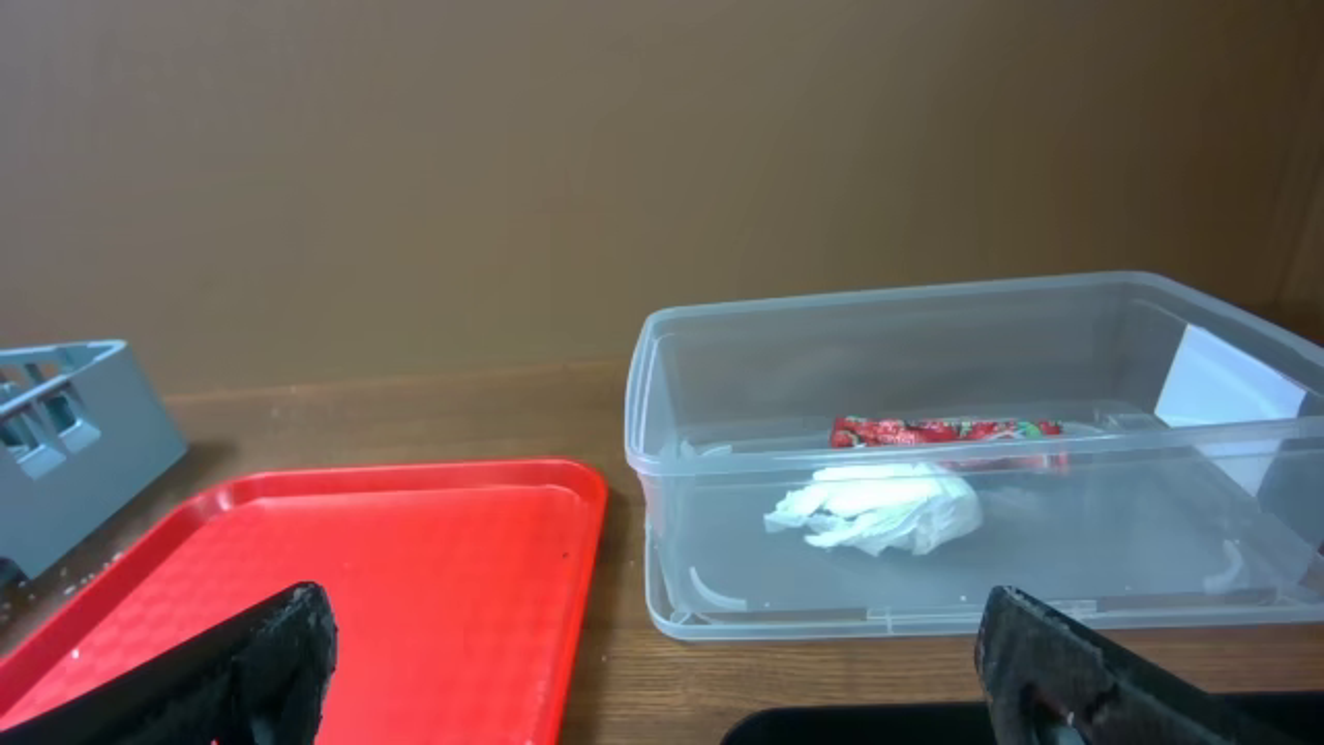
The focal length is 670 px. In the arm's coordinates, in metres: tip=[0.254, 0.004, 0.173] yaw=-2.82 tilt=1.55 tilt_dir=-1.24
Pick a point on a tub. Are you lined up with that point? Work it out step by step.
Tub: pixel (683, 373)
Going straight down, the gripper lands: below the image
Gap right in the image ≈ 0.003 m
Gap up in the image ≈ 0.334 m
Image right, in the arm's axes = (cos(yaw), sin(yaw)) = (cos(-2.82), sin(-2.82)) = (-0.949, -0.316)
Image up, in the arm's axes = (-sin(yaw), cos(yaw)) = (0.316, -0.949)
Move = gap right · image right + gap up · image up = 0.003 · (-0.949, -0.316) + 0.334 · (0.316, -0.949) = (0.103, -0.318) m
Goal = tip + move = (0.254, 0.004) + (0.103, -0.318) = (0.357, -0.314) m
Distance to move = √(0.103² + (-0.318)²) = 0.334 m
Lined up (within 0.02 m)? 0.334 ≥ 0.02, so no
